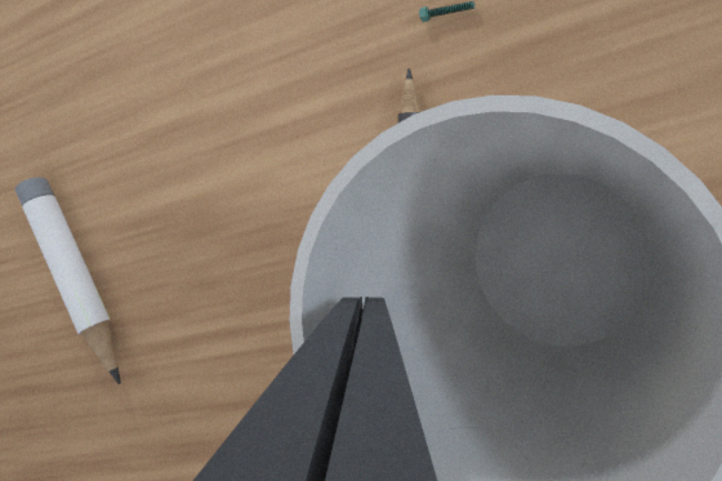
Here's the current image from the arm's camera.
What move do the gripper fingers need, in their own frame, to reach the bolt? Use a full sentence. Your fingertips get to the bolt if you move the hand 2.3 cm right, 7.1 cm up and 9.6 cm forward.
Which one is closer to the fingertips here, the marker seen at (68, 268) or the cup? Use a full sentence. When the marker seen at (68, 268) and the cup are compared by distance to the fingertips, the closer is the cup.
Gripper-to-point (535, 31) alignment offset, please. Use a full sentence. To center point (535, 31) on the tool axis, the gripper moves 5.3 cm right and 6.4 cm up.
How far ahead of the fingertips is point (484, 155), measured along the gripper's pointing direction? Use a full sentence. To be level with point (484, 155), the gripper must still advance 2.5 cm.
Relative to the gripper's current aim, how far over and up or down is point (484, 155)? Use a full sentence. To face point (484, 155) head-on, the hand should translate 2.9 cm right and 3.2 cm up.
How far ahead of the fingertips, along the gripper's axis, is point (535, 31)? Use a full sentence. Ignoring sideways offset, point (535, 31) is ahead of the fingertips along the gripper's pointing direction by 8.6 cm.
